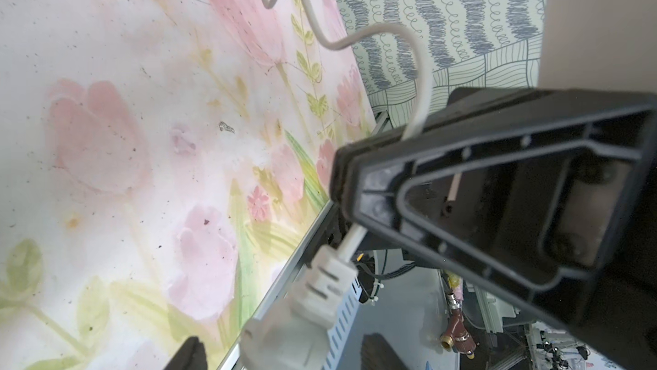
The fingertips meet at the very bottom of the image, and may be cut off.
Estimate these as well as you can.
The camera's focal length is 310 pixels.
Query: Check the distance from my fingertips to the white plug @ (285, 342). Report lengths in centimetres.
Result: 1.3 cm
